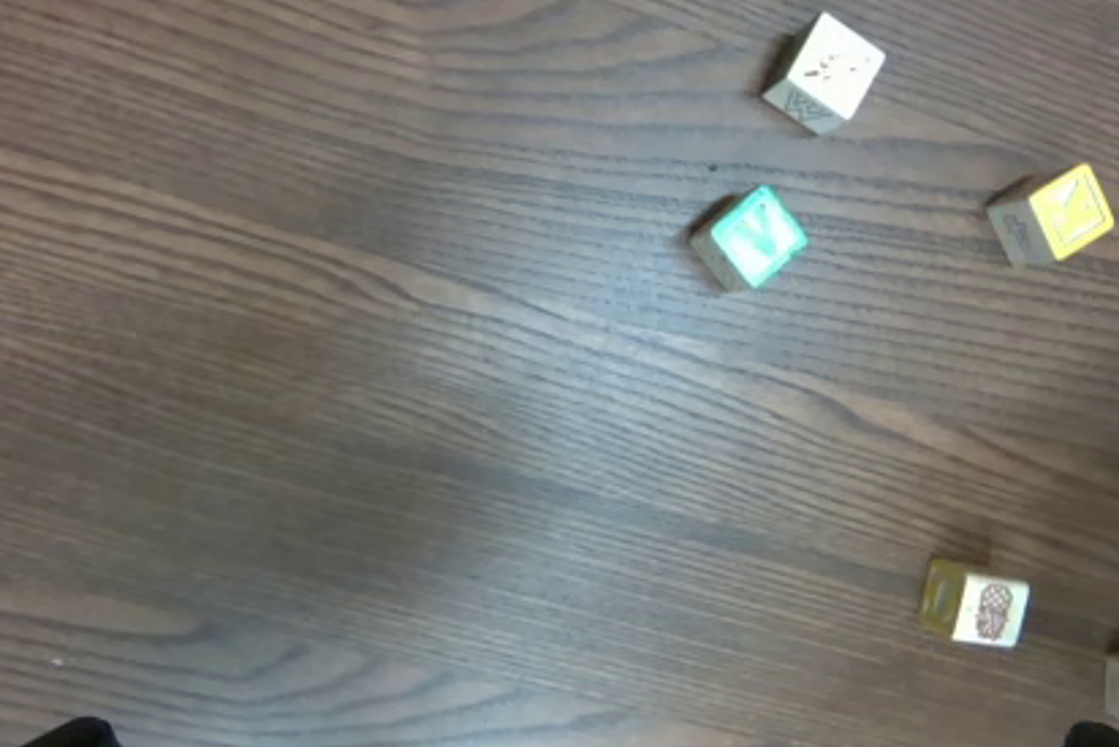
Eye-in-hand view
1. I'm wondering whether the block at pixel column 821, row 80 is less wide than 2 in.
Yep
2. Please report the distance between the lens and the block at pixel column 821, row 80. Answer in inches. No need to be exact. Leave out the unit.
13
